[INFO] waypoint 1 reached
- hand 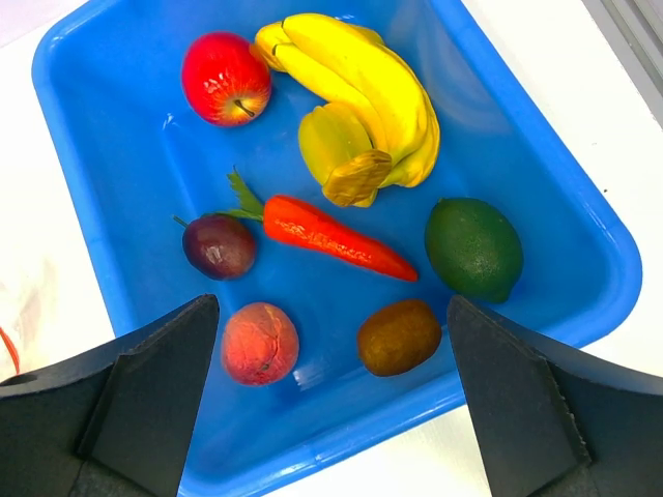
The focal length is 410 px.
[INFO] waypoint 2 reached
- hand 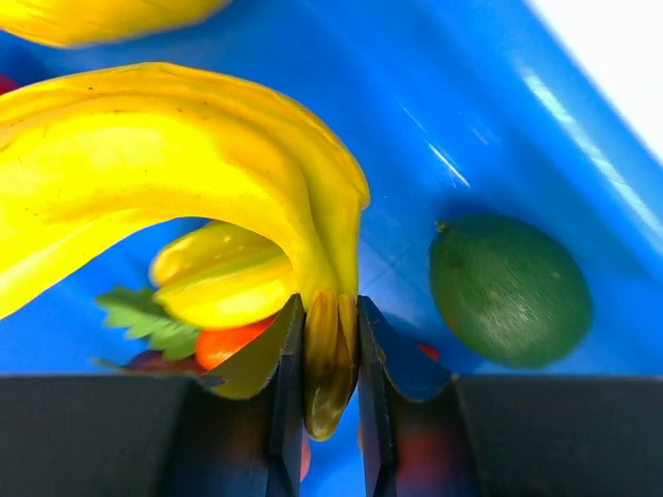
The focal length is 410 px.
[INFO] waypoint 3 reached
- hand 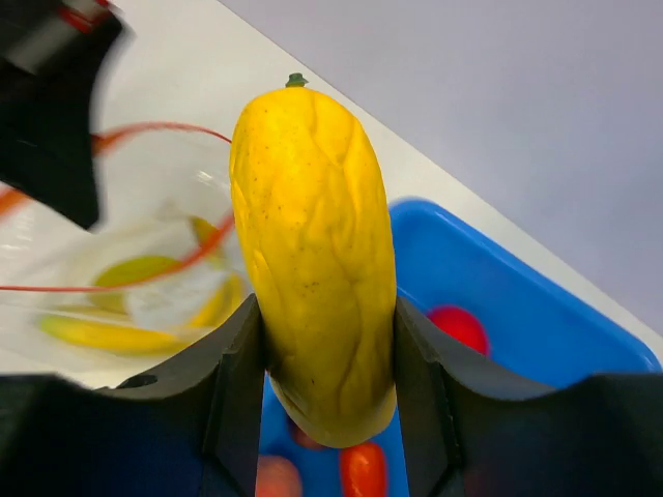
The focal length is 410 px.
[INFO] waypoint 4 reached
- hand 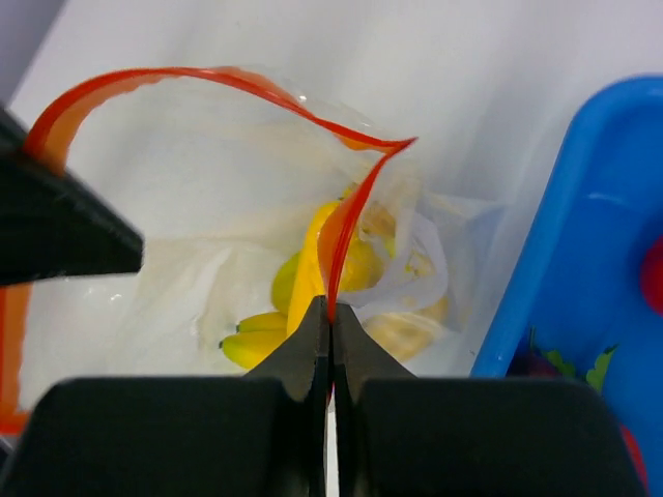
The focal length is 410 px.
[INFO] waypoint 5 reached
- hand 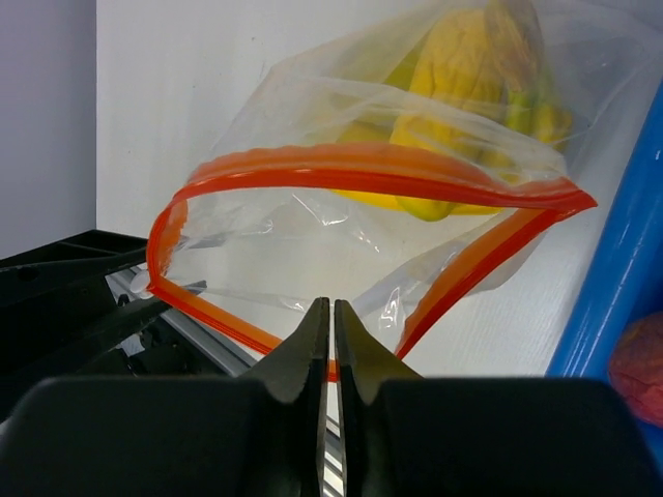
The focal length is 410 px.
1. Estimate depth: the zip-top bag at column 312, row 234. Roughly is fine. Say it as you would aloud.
Thirty-nine centimetres.
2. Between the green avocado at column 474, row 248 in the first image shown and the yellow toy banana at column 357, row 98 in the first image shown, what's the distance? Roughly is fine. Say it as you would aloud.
Sixteen centimetres.
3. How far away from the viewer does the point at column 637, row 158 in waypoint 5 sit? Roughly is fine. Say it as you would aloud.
Fourteen centimetres.
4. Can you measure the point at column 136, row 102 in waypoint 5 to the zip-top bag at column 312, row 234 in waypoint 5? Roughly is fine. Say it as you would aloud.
Thirty-three centimetres.
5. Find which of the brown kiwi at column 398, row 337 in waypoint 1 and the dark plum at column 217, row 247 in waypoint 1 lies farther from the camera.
The dark plum.
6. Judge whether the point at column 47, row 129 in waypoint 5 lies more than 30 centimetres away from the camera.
Yes.
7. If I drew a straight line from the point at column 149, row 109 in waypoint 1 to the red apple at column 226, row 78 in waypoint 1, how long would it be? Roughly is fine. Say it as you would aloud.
Twelve centimetres.
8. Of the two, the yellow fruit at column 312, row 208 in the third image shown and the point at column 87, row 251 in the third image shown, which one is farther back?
The point at column 87, row 251 in the third image shown.
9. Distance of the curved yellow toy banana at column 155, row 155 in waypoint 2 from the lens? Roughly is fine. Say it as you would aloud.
Twelve centimetres.
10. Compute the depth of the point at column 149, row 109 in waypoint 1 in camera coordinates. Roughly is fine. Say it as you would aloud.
Forty-one centimetres.
